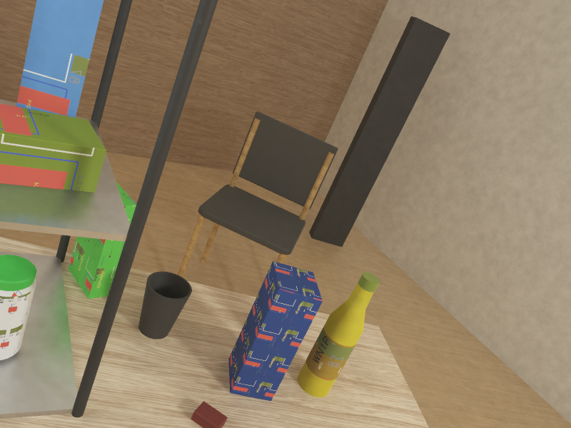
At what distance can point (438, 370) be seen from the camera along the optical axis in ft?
8.593

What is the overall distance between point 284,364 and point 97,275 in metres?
0.339

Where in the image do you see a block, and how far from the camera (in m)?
[208, 416], 0.702 m

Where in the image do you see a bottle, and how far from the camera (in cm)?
(337, 339), 80.6 cm

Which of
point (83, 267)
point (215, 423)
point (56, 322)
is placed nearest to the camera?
point (215, 423)

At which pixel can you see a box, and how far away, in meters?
[273,331], 0.738 meters

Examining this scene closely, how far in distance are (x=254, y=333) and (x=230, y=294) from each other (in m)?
0.275

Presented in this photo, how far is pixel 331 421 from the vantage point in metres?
0.813

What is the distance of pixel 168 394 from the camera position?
0.732 meters

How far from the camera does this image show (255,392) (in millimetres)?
787

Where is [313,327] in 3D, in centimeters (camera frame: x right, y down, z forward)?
(5.8, 23.3, 103.4)

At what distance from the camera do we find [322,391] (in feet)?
2.779

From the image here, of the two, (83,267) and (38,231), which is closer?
(38,231)

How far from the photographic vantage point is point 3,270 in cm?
61.9

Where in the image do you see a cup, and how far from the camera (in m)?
(161, 307), 0.786 m

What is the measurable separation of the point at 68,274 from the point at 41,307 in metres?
0.114

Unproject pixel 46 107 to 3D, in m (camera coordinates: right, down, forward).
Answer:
(-0.296, -0.132, 0.622)

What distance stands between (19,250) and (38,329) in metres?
0.212

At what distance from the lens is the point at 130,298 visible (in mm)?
888

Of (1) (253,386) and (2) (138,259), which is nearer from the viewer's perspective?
(1) (253,386)

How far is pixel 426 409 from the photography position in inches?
90.24
